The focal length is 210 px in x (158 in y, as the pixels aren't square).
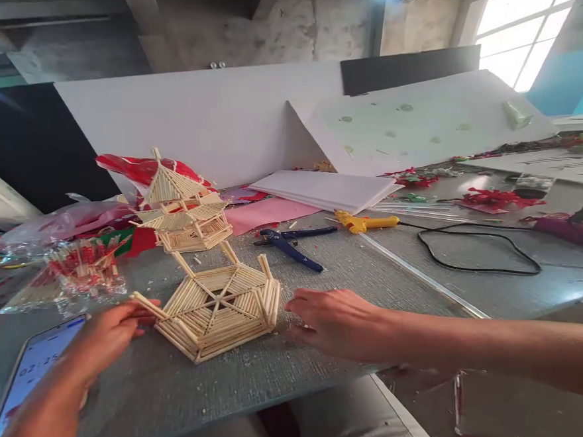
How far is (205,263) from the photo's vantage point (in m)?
0.415

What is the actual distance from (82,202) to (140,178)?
365 millimetres

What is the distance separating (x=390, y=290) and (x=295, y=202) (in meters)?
0.427

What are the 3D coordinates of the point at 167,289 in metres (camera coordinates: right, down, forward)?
(-0.227, 0.171, 0.350)

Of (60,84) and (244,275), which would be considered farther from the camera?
(60,84)

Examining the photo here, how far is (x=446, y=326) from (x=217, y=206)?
1.410 feet

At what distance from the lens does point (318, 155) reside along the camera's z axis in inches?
41.01

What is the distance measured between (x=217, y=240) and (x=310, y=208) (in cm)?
29.7

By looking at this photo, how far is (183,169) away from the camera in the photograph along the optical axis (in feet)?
1.909

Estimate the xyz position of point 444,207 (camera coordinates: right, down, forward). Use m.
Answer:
(0.369, -0.036, 0.583)

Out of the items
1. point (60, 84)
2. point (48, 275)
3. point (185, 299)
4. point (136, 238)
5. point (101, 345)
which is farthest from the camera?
point (60, 84)

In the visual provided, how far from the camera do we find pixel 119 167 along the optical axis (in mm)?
536

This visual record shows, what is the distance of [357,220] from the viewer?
50.2 centimetres

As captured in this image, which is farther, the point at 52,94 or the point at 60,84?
the point at 60,84

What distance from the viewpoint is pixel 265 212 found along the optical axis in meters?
0.627

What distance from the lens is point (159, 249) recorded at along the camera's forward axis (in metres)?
0.481

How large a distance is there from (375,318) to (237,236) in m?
0.376

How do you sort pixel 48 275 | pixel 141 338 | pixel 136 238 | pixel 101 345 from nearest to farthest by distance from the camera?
pixel 101 345
pixel 141 338
pixel 48 275
pixel 136 238

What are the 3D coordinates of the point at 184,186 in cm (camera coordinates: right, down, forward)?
(-22.8, -9.2, 41.1)

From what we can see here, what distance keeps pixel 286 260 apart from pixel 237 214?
29.9 cm

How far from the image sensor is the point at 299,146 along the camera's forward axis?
101.7cm

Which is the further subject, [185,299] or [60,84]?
[60,84]

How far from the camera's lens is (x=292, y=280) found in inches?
14.19
